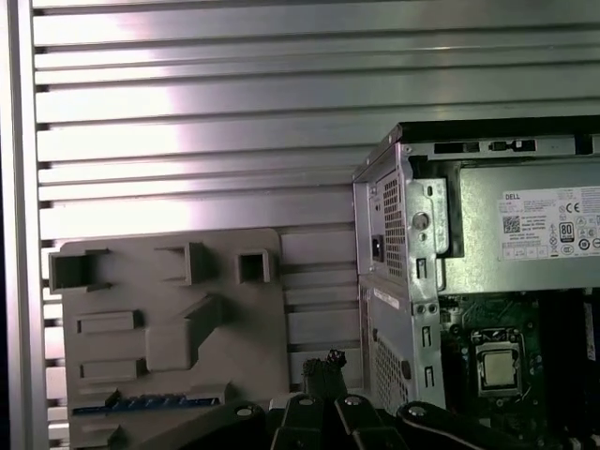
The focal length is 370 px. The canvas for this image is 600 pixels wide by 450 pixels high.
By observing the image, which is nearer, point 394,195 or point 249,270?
point 394,195

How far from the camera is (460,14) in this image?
0.386 meters

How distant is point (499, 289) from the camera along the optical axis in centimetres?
22.2

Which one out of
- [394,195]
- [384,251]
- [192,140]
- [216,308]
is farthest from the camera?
[192,140]

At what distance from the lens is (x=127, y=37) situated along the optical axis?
14.94 inches

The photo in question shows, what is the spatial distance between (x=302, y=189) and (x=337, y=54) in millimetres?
145

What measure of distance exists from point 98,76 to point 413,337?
0.387m

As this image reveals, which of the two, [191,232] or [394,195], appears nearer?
[394,195]

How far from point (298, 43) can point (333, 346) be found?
31.2 cm

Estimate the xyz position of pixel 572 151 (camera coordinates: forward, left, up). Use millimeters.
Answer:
(215, -161, 46)

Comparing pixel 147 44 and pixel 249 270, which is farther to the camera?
pixel 147 44

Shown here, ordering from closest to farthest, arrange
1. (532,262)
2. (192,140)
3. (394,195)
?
(532,262) → (394,195) → (192,140)

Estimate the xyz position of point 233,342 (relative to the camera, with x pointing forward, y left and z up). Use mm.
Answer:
(365, 64, -111)

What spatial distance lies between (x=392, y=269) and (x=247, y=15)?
11.67 inches

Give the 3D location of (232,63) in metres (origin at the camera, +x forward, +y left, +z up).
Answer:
(0.380, 0.067, 0.171)

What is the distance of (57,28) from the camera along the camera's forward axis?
1.246 feet

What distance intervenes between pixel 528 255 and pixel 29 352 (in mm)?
447

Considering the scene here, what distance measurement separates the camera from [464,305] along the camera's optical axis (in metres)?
0.363

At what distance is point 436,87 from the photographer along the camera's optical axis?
38.4cm

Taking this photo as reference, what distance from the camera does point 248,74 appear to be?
380 millimetres

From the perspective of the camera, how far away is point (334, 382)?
14.4cm

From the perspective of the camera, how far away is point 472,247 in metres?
0.221

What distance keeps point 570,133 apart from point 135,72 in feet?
1.247
